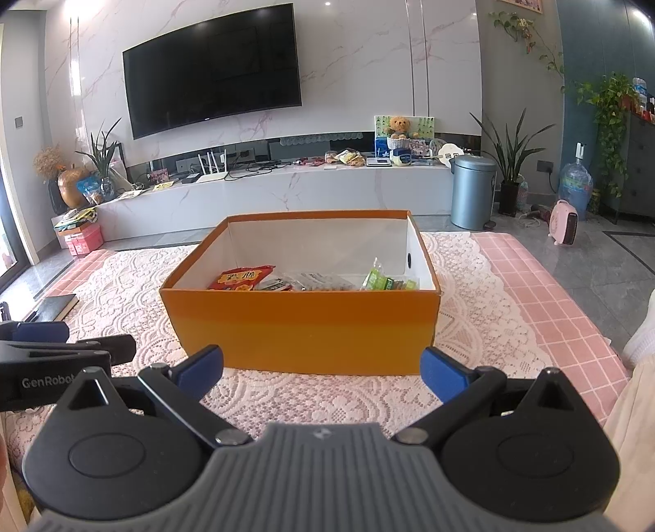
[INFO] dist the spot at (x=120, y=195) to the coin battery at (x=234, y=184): No coin battery visible.
[INFO] shallower of the spot at (x=182, y=370) and the spot at (x=208, y=24): The spot at (x=182, y=370).
[INFO] lens-to-orange cardboard box at (x=303, y=327) distance: 30 centimeters.
[INFO] camera depth of the red snack packet: 40 centimeters.
